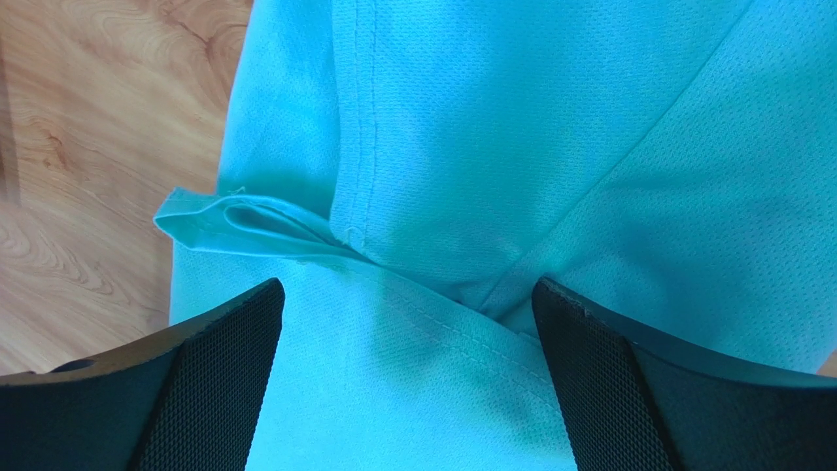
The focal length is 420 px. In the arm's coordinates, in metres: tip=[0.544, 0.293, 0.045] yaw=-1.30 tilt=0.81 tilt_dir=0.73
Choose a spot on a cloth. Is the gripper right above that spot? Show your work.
Cloth: pixel (480, 146)
Spot straight below the gripper: (421, 276)
Error right in the picture ~ 0.021 m
Error up in the picture ~ 0.047 m
Picture right, in the arm's axes = (cos(yaw), sin(yaw)) = (cos(-1.30), sin(-1.30)) = (0.267, -0.964)
Picture up, in the arm's axes = (-sin(yaw), cos(yaw)) = (0.964, 0.267)
Move = error right * picture right + error up * picture up = 0.021 * (0.267, -0.964) + 0.047 * (0.964, 0.267) = (0.051, -0.008) m
New position = tip + move = (0.544, 0.293) + (0.051, -0.008) = (0.595, 0.285) m
Distance to move = sqrt(0.051**2 + (-0.008)**2) = 0.052 m
Lined up (within 0.02 m)? 0.052 >= 0.02, so no
